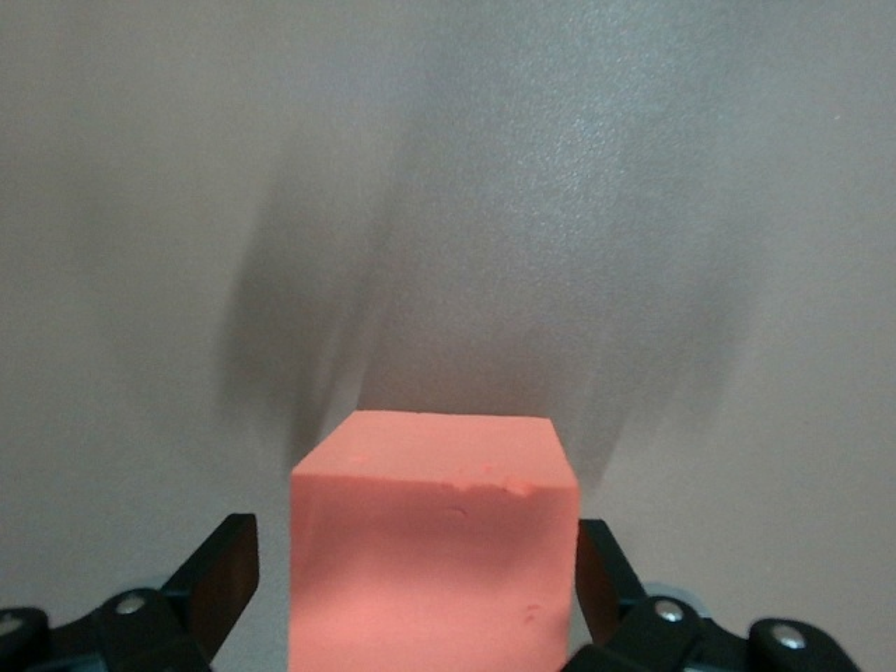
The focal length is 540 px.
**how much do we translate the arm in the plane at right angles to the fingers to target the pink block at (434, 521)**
That's 0.7 cm to the right and 2.9 cm up.

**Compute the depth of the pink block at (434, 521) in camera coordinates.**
Looks like 11.5 cm.

